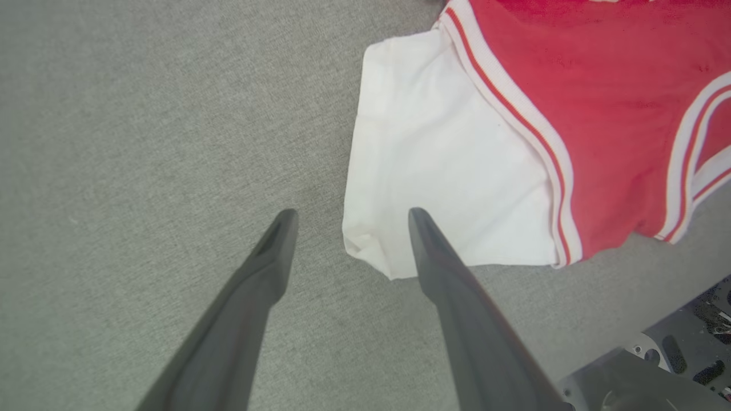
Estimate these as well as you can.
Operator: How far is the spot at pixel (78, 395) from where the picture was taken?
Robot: 0.168 meters.
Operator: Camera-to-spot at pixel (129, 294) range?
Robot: 0.167 meters.
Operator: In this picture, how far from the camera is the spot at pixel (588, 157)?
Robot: 0.159 meters.
